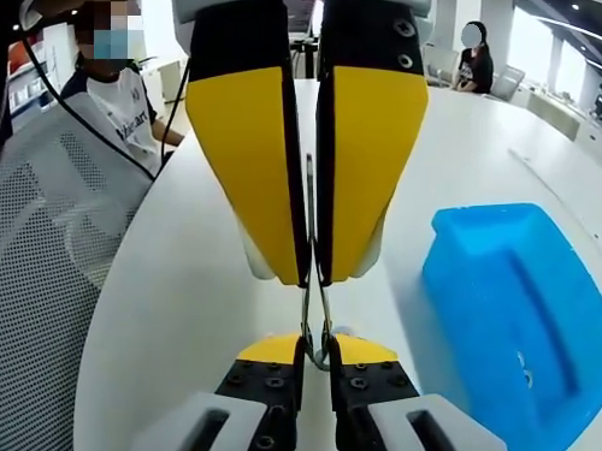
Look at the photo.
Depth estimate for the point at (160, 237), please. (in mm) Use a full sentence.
In this image, the depth of the point at (160, 237) is roughly 211 millimetres.

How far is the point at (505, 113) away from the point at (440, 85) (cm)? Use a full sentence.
Going straight from the point at (505, 113) to the point at (440, 85) covers 263.0 centimetres.

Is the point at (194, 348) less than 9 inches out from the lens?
Yep

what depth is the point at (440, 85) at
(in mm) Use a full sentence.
From the viewpoint of this photo, the point at (440, 85) is 2477 millimetres away.

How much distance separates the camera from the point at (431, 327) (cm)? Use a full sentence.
The camera sees the point at (431, 327) at a depth of 14.0 centimetres.

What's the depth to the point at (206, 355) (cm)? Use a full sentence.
The point at (206, 355) has a depth from the camera of 13.5 centimetres.

